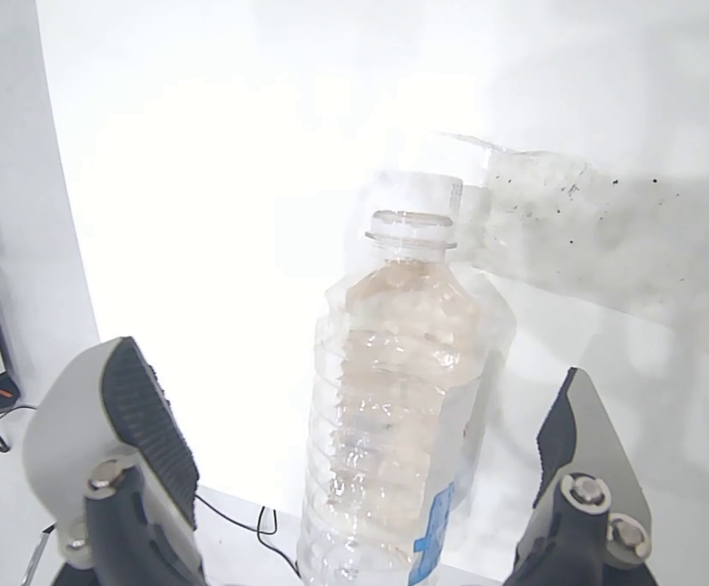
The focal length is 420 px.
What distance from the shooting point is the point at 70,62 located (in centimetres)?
24.0

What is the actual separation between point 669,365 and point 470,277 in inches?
3.19

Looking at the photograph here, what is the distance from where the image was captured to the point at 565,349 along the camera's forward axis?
0.162 metres

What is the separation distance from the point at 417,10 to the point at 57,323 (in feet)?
5.085

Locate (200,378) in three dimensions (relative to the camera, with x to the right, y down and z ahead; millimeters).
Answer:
(-95, 52, 251)

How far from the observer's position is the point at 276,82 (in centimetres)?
19.2

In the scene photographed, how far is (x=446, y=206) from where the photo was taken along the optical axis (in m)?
0.170

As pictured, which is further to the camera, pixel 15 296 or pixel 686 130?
pixel 15 296

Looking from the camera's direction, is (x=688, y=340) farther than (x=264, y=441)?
No

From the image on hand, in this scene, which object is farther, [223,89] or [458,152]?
[223,89]

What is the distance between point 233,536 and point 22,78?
1.469 m

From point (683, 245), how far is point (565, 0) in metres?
0.091

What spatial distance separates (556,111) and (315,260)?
0.371 ft

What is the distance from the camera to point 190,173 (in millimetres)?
222

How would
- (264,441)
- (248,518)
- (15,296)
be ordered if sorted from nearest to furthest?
(264,441), (248,518), (15,296)

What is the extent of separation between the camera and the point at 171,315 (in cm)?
24.9

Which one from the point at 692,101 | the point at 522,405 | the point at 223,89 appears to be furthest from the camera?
the point at 223,89

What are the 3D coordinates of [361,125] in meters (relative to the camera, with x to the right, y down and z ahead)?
(0.003, -0.068, 0.180)

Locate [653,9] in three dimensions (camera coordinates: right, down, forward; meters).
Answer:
(0.094, -0.089, 0.133)

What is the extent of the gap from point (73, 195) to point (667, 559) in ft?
1.222

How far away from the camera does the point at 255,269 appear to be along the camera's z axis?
217 millimetres

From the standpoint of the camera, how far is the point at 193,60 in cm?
20.7

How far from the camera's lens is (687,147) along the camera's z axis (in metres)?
0.135
